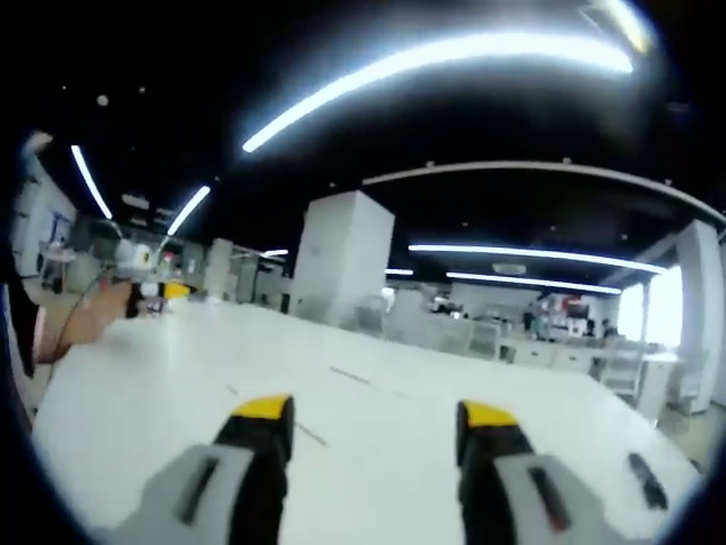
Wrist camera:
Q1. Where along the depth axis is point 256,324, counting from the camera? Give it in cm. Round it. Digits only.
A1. 91

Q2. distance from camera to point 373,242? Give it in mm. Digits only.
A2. 3400

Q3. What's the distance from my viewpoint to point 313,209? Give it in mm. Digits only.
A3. 3472

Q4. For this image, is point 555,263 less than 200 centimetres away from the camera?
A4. no

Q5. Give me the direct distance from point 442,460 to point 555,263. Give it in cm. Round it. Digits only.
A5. 575

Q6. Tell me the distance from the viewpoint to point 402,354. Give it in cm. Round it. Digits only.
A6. 82

